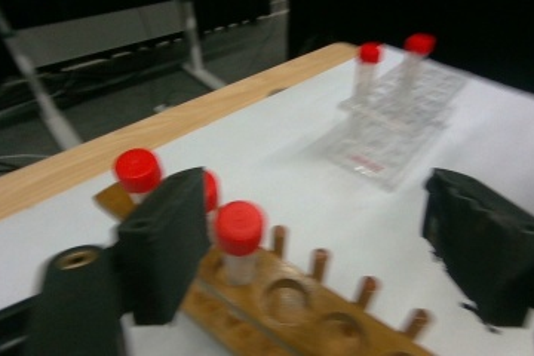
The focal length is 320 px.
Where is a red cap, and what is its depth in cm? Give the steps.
Position in the image: (239, 218)
Edges: (239, 200), (239, 255)
Size in the image = 255 - 200 = 55 px
True size: about 2.2 cm
Depth = focal length * true size / size in the image = 320 * 2.2 / 55 = 12.8 cm
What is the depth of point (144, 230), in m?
0.07
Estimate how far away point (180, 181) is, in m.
0.09
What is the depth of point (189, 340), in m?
0.22
